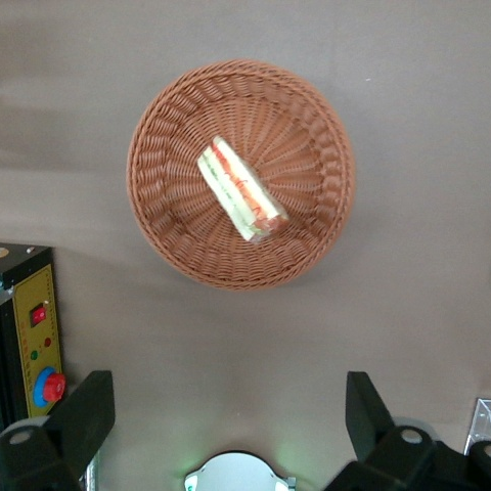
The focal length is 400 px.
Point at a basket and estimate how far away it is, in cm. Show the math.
Position in the image: (272, 117)
Endpoints: (159, 93), (322, 256)
Span in the image = √((322 - 159)² + (256 - 93)²) = 231 px
Real span ≈ 29.0 cm
Depth = focal length × real span / span in the image = 400 × 29.0 / 231 = 50.2 cm
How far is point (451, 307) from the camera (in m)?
0.611
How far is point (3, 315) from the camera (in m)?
0.490
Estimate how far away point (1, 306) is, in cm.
48.4
